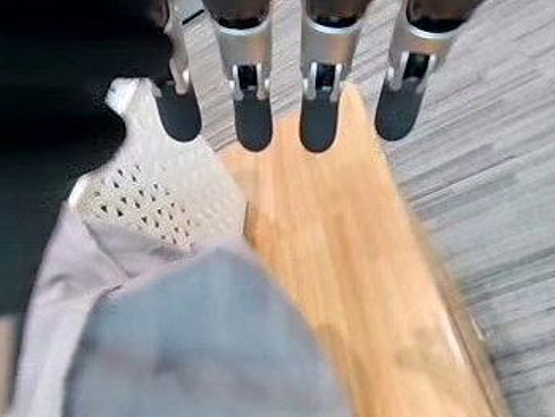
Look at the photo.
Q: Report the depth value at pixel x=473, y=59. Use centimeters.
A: 116.9cm
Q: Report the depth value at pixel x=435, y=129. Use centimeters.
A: 108.8cm
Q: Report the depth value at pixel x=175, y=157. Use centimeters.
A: 32.6cm
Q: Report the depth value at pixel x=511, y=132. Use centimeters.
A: 98.7cm
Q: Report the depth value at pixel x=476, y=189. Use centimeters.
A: 94.2cm
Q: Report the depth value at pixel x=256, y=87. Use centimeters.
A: 15.9cm
